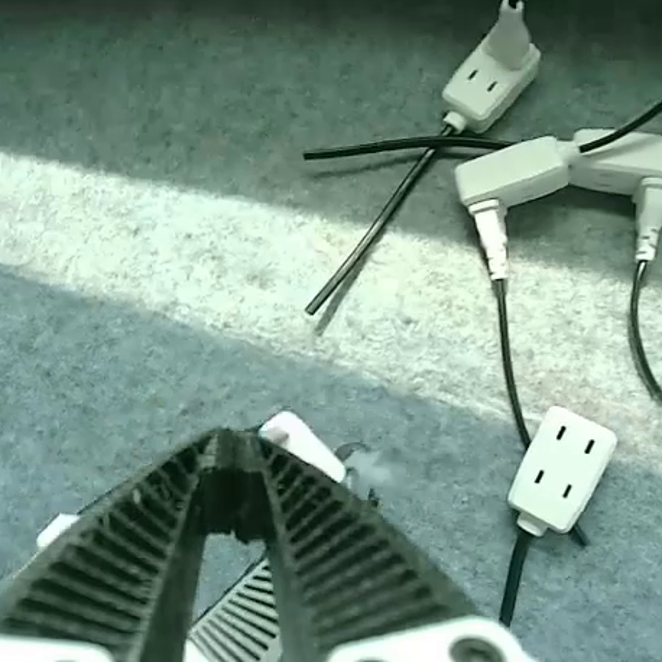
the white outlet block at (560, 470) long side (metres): 0.049
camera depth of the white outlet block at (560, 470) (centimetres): 28.4
